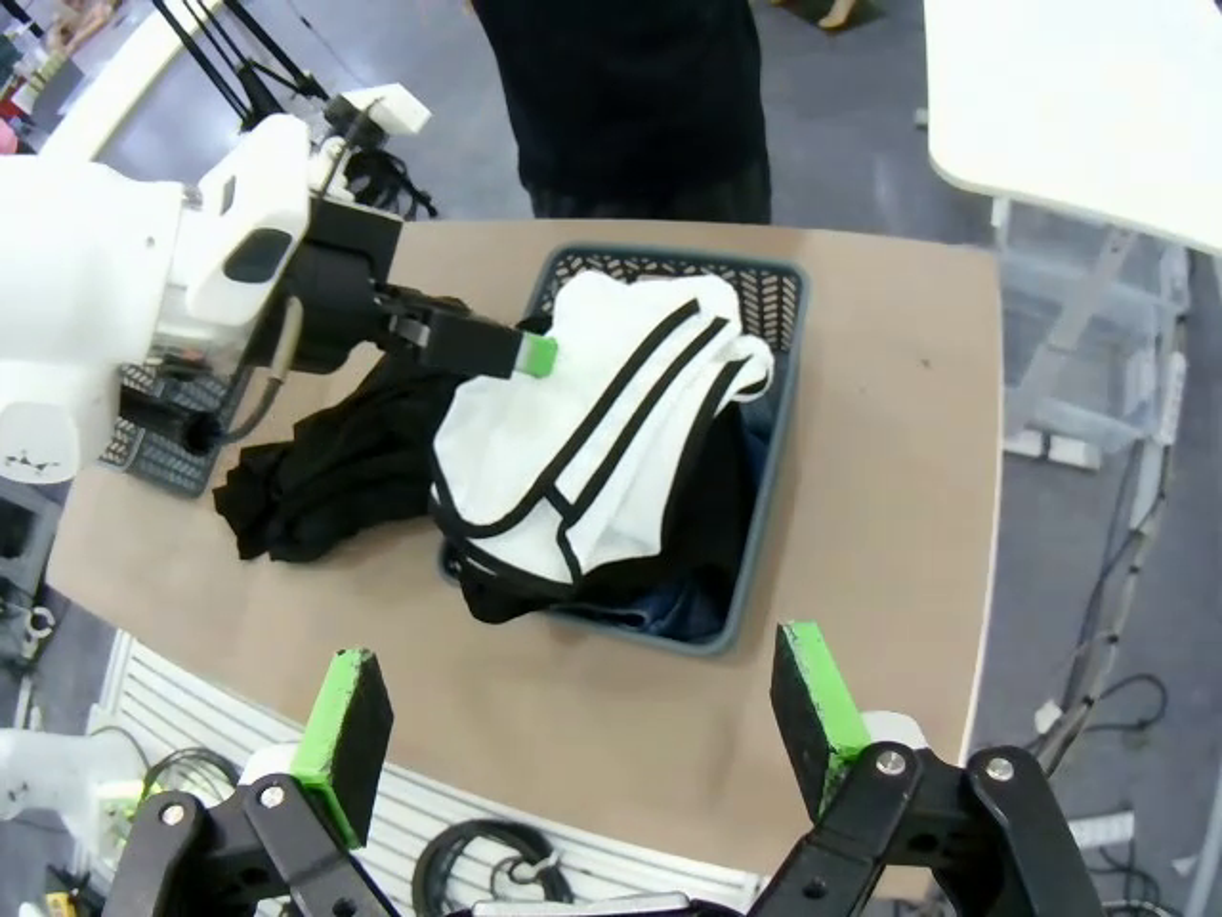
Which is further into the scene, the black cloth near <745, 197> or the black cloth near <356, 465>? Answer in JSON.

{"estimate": "black cloth near <745, 197>"}

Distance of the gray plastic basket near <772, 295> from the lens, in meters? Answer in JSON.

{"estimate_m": 0.547}

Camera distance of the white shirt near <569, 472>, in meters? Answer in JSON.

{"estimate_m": 0.401}

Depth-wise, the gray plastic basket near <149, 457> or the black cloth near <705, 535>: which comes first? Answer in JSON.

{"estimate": "black cloth"}

